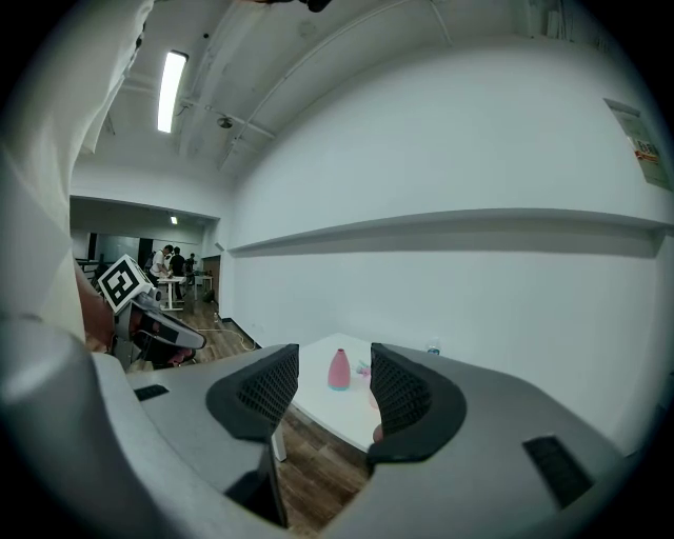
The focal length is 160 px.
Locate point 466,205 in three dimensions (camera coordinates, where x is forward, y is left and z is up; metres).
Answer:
(0.540, -0.554, 0.263)

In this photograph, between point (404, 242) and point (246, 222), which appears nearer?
point (404, 242)

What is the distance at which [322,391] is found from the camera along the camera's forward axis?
0.480m

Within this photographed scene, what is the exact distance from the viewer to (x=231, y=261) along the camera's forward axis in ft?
9.732

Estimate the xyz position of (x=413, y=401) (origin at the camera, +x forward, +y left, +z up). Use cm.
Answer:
(6.3, -4.0, -6.9)

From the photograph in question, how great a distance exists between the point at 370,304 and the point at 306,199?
3.097 feet

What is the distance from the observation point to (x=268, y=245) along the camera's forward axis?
1936 mm

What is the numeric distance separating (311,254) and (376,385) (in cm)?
131.4

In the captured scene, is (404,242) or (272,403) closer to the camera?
(272,403)

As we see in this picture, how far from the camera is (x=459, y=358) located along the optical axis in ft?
2.022

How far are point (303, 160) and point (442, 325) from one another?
5.511ft

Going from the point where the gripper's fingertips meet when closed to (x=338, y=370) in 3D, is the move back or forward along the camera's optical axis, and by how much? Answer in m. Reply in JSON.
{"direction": "forward", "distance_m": 0.394}

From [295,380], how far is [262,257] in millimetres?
2150

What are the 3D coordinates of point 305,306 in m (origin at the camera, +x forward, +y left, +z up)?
(1.371, 0.257, -0.345)

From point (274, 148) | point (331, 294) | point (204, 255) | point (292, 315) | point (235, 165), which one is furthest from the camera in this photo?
point (204, 255)

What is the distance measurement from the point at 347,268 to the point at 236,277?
2.560 metres

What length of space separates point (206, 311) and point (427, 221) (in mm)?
4614

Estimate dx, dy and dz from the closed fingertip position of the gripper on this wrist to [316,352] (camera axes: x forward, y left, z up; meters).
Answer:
(0.664, 0.090, -0.386)

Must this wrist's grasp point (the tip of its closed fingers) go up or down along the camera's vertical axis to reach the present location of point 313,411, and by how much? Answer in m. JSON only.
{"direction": "down", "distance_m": 0.375}

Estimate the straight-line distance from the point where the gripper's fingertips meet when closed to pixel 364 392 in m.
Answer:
0.552

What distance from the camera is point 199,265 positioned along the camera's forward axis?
4501 millimetres

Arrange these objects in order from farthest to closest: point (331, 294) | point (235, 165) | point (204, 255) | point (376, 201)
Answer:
point (204, 255) > point (235, 165) > point (331, 294) > point (376, 201)

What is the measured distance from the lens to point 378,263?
0.961m

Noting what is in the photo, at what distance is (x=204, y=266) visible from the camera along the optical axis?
4.799 m

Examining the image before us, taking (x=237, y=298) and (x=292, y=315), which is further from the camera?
(x=237, y=298)

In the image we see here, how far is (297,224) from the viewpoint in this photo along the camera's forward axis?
128.6cm

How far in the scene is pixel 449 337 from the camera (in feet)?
2.188
